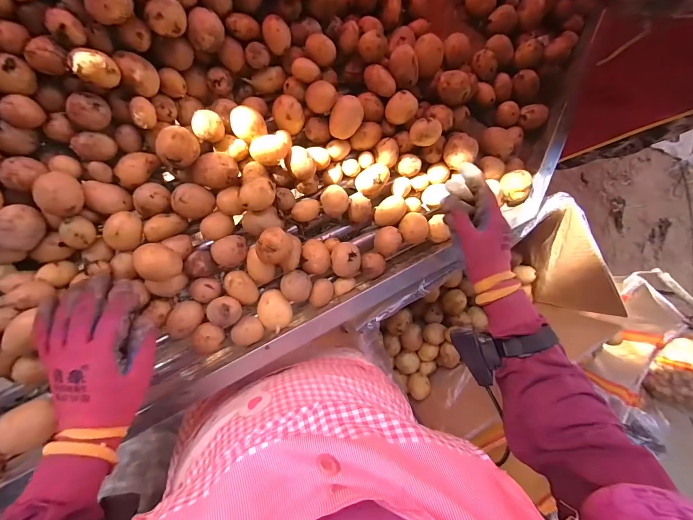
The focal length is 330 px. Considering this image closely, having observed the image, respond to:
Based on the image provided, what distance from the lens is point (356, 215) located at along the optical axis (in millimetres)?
477

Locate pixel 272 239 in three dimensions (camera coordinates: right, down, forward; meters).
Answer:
(-0.090, -0.025, 0.400)

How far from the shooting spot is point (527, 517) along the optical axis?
196mm

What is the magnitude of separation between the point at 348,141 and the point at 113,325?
36.8cm

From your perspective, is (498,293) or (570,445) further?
(498,293)

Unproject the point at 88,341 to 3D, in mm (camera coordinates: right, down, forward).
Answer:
(-252, 79, 321)

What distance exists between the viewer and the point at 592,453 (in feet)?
0.976

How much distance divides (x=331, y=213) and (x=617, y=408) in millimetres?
785

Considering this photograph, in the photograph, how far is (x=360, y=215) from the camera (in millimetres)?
479

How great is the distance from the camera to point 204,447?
13.44 inches

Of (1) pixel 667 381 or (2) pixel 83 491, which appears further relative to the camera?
(1) pixel 667 381

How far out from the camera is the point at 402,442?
0.243 meters

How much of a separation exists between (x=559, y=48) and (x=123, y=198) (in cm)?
68.8

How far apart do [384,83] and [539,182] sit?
28.4 centimetres

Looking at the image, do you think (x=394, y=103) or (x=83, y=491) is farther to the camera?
(x=394, y=103)

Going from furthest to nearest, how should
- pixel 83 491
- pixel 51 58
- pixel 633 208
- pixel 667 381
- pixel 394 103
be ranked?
pixel 633 208 > pixel 667 381 > pixel 394 103 > pixel 51 58 > pixel 83 491

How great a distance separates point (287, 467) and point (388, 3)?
575 mm

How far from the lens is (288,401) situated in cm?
35.3

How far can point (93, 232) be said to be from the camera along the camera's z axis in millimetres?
398

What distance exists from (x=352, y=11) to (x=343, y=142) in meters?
0.195

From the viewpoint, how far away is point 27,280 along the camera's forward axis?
0.383m

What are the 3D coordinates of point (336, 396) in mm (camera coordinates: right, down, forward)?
(-11, 152, 364)

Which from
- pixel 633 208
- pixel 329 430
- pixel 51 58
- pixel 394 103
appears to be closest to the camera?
pixel 329 430
